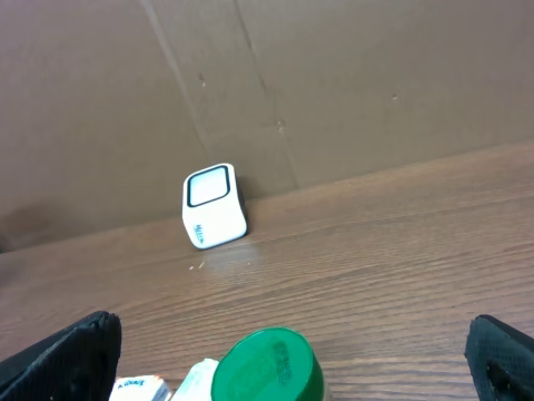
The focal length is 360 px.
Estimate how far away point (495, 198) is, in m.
0.448
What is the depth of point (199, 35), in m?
0.564
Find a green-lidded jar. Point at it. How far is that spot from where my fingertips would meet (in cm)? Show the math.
Where the fingertips would meet: pixel (295, 331), depth ≈ 9.5 cm
Green-lidded jar: pixel (268, 371), depth ≈ 21.8 cm
Forward = object depth - fingertip depth = 21.8 - 9.5 = 12.3 cm
Right of the fingertips ≈ -1.6 cm
Down from the fingertips ≈ 7.0 cm
Distance = √(forward² + right² + down²) = √(12.3² + (-1.6)² + 7.0²) = 14.2 cm
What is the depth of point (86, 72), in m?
0.629
